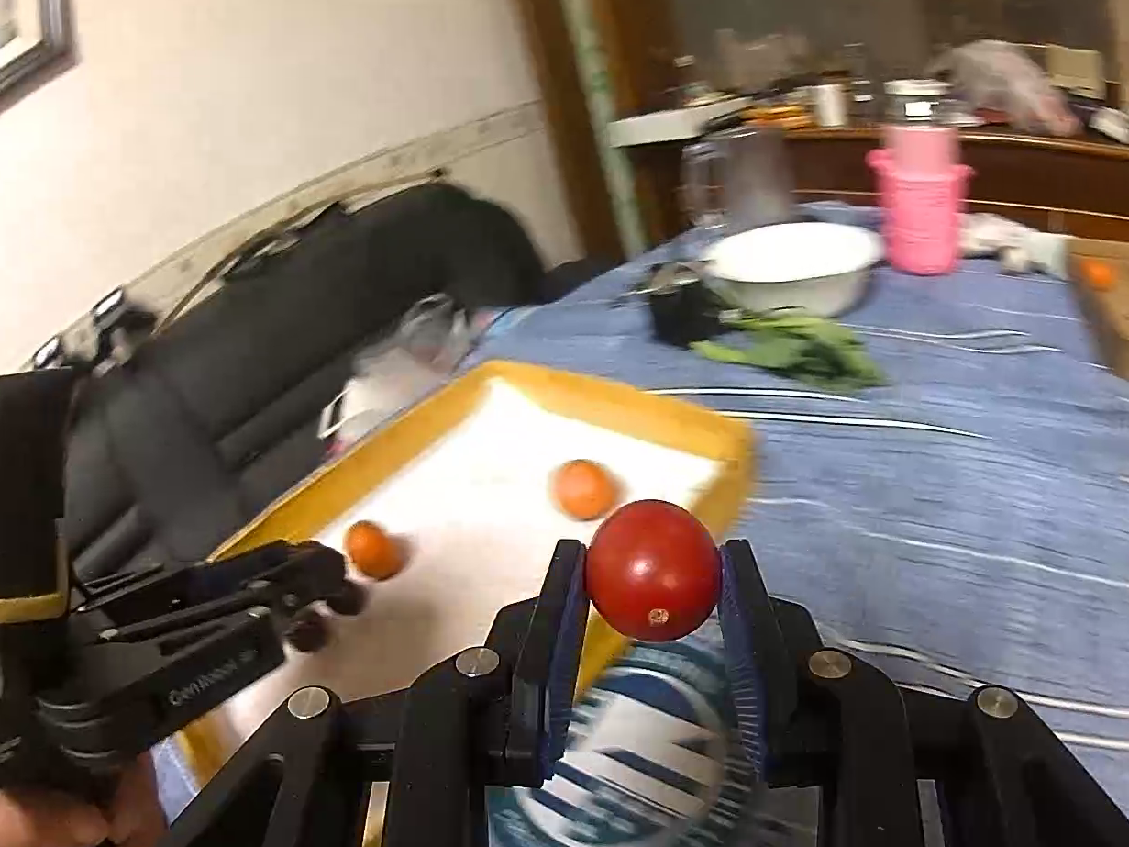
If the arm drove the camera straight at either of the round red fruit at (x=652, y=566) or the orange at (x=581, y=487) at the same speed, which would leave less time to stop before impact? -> The round red fruit
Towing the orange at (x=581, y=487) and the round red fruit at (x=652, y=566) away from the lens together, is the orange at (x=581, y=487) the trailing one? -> No
